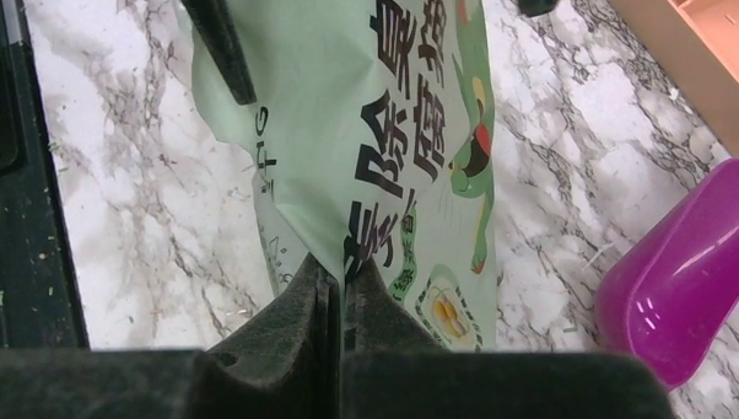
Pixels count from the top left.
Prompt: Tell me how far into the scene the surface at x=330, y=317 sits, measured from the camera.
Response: 98 millimeters

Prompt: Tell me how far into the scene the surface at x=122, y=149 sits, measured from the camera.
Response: 364 millimeters

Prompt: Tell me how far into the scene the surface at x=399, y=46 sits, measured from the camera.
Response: 131 millimeters

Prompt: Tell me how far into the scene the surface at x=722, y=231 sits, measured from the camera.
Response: 273 millimeters

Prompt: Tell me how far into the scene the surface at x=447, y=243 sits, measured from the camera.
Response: 187 millimeters

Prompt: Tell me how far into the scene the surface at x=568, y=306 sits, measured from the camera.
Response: 304 millimeters

